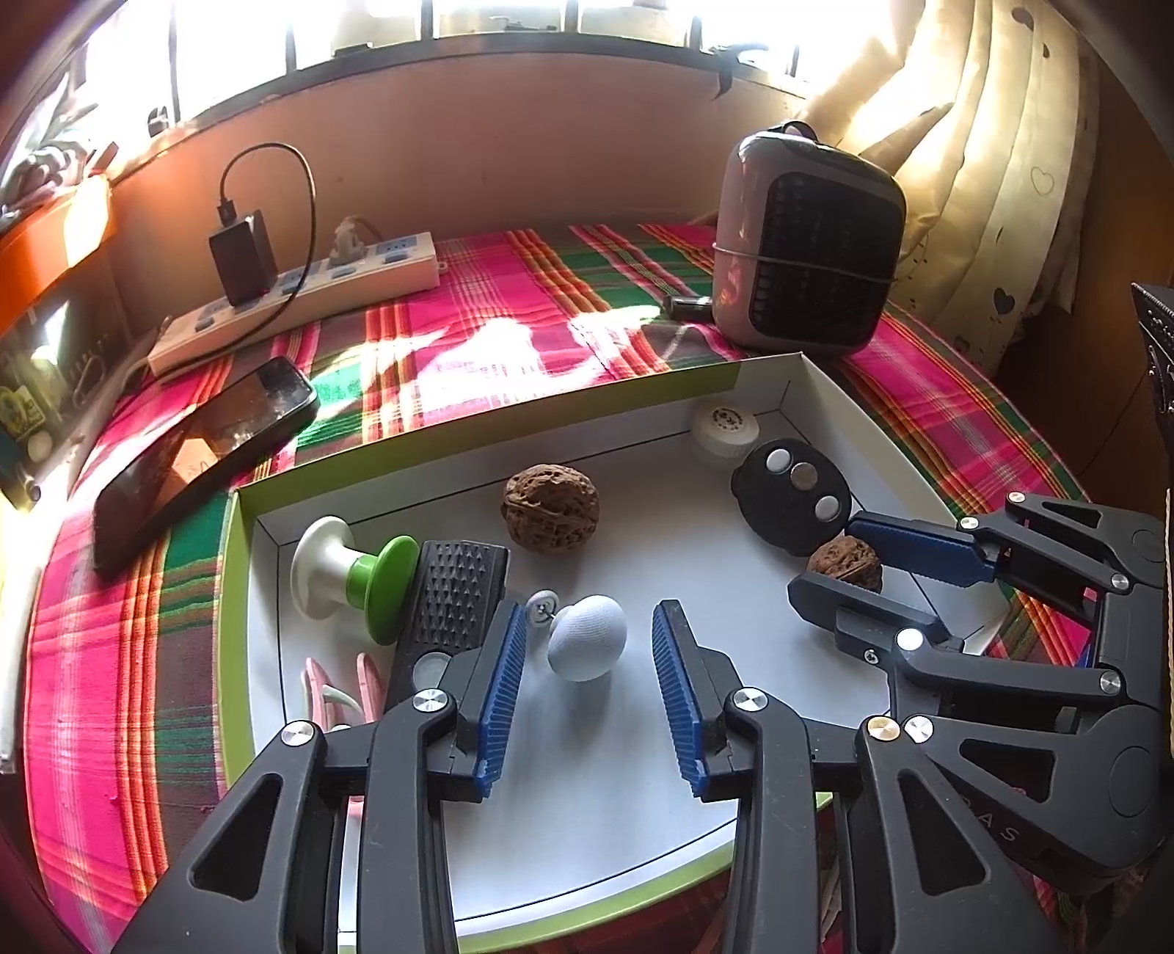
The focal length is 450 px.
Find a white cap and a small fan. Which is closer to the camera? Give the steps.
White cap: at (725, 430), depth ≈ 17.1 cm
Small fan: at (808, 250), depth ≈ 19.3 cm
Depths: 17.1 < 19.3
Closer: white cap
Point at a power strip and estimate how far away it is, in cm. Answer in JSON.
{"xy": [321, 297], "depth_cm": 25.9}
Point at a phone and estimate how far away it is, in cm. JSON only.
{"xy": [206, 456], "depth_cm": 16.6}
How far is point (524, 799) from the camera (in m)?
0.104
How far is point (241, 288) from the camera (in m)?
0.240
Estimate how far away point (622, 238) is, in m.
0.379
